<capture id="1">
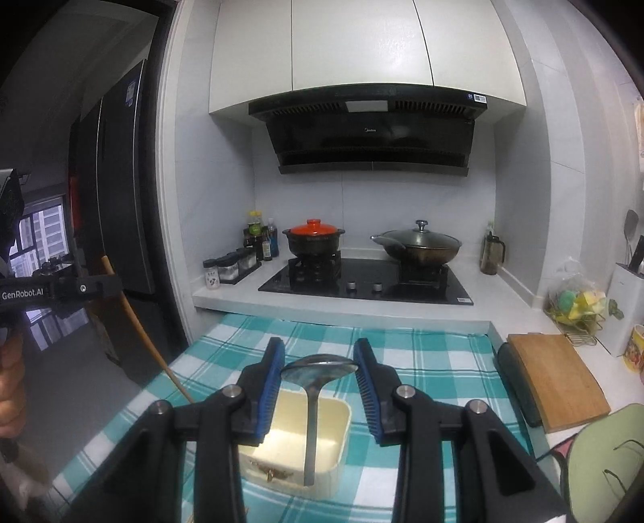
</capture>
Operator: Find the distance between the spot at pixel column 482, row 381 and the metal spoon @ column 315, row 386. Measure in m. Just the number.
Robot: 0.555
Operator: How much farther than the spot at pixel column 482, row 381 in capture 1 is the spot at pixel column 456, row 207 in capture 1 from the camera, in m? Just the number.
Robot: 0.570
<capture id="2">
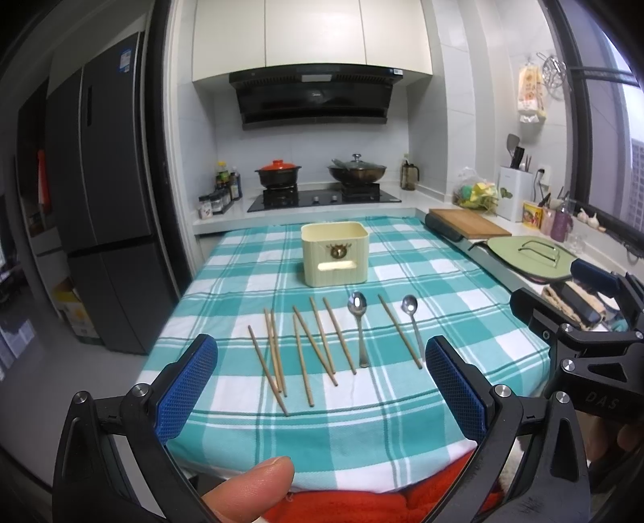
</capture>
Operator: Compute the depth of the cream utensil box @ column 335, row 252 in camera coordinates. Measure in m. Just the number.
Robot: 0.576
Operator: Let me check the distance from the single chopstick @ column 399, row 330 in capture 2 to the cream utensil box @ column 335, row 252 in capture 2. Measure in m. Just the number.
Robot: 0.230
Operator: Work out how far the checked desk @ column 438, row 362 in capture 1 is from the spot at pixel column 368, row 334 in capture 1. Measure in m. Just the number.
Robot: 0.216
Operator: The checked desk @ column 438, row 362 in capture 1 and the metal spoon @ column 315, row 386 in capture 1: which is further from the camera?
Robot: checked desk
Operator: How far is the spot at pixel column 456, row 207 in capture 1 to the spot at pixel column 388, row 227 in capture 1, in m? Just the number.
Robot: 0.358
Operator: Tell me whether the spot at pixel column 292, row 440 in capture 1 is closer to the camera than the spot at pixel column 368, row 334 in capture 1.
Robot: yes
